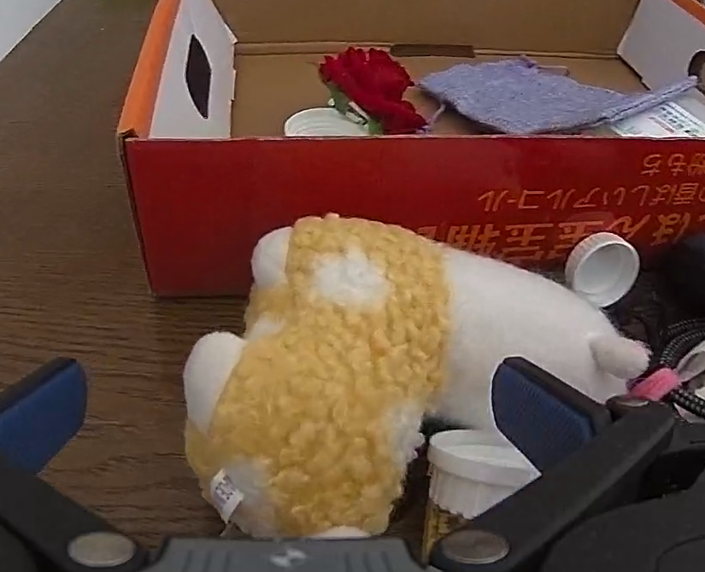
**Estimate depth: pixel <10, 419>. No need to be exact.**
Approx. 10 cm

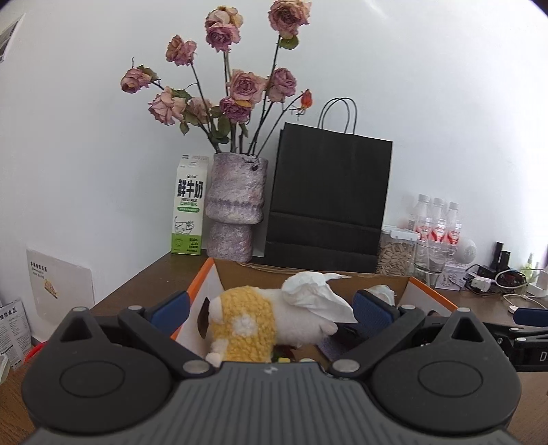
**Estimate depth: pixel <105, 249>. No need to be exact.**
Approx. 69 cm

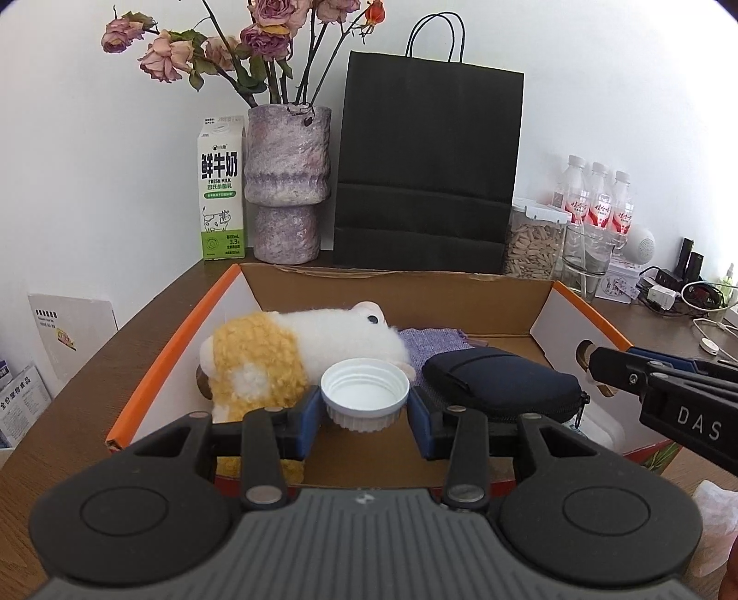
**Estimate depth: pixel <252, 405>. No need to be exact.**
Approx. 16 cm

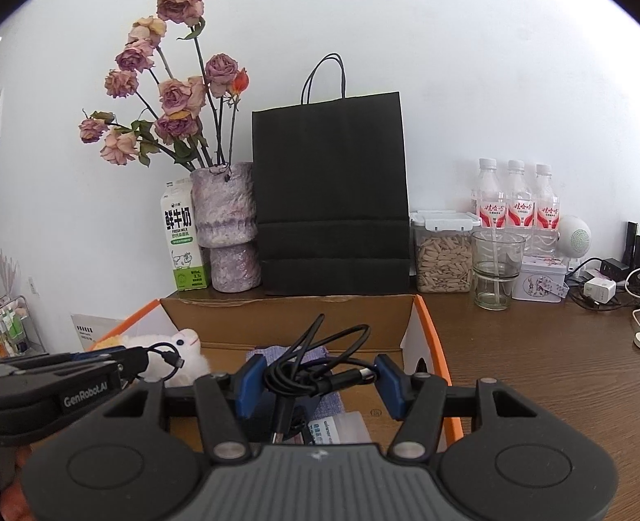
**Estimate depth: pixel <501, 292>. No need to be exact.**
Approx. 40 cm

